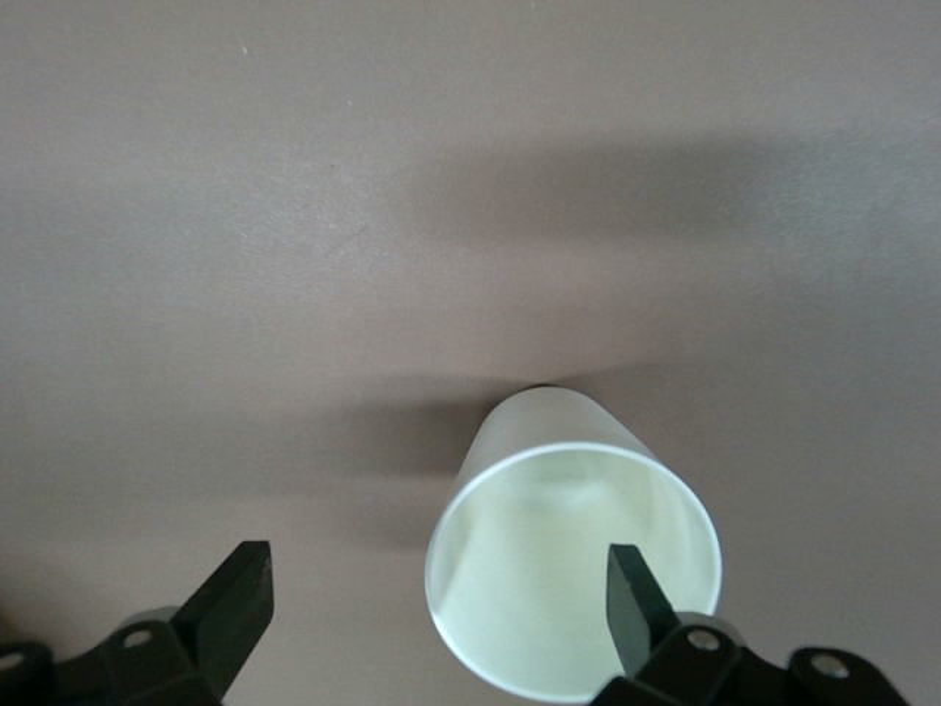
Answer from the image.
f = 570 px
Input: How far past the fingertips, in the pointing direction, is the cup? No need to be exact.
Output: About 0.06 metres
Input: Lateral shift needed to align the end effector with the cup? No need to be exact.
Output: 0.04 metres to the right
